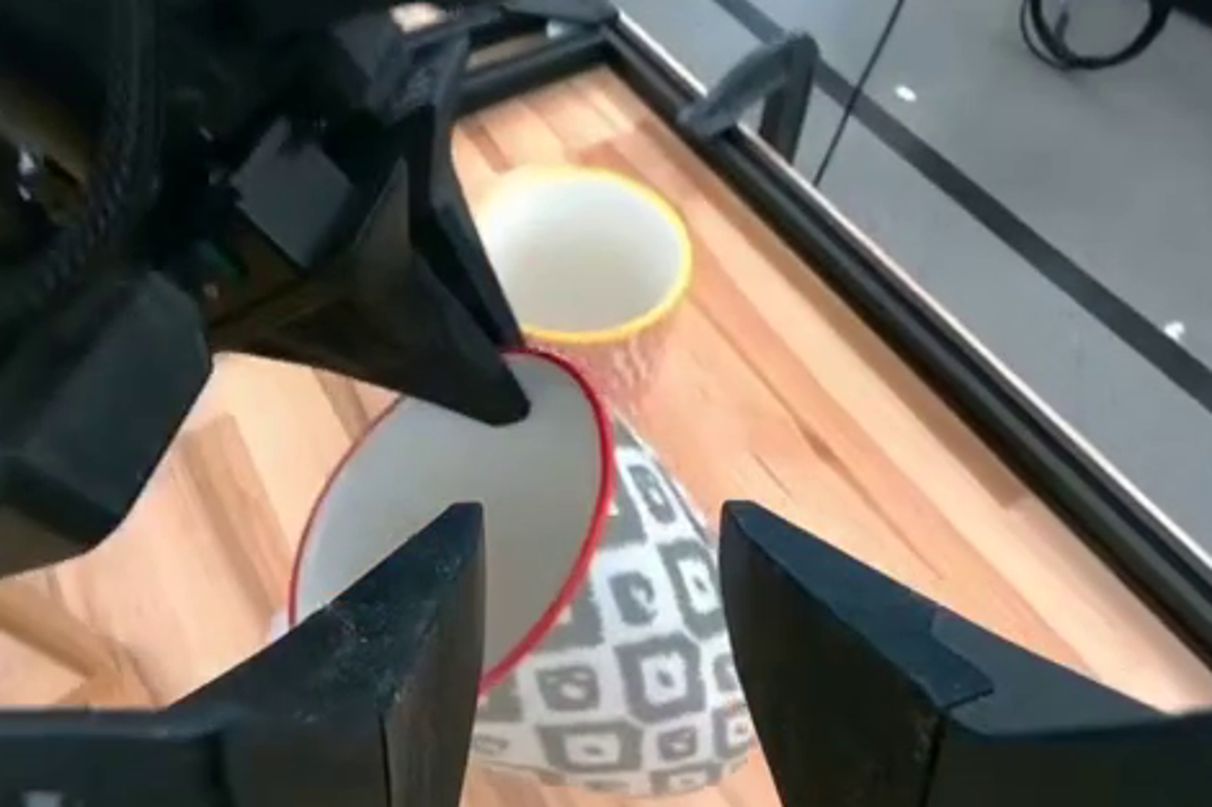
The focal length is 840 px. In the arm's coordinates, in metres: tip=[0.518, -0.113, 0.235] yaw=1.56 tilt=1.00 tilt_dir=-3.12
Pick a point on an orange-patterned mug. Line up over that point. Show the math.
Orange-patterned mug: at (586, 243)
Where the gripper would land: (609, 672)
Offset right in the image ≈ 0.002 m
Offset up in the image ≈ 0.215 m
Image right, in the arm's axes = (cos(yaw), sin(yaw)) = (cos(1.56), sin(1.56)) = (0.011, 1.000)
Image up, in the arm's axes = (-sin(yaw), cos(yaw)) = (-1.000, 0.011)
Move = offset right × image right + offset up × image up = 0.002 × (0.011, 1.000) + 0.215 × (-1.000, 0.011) = (-0.215, 0.004) m
New position = tip + move = (0.518, -0.113) + (-0.215, 0.004) = (0.303, -0.109) m
Distance to move = √((-0.215)² + 0.004²) = 0.215 m
Lined up already (within 0.02 m)? 0.215 ≥ 0.02, so no
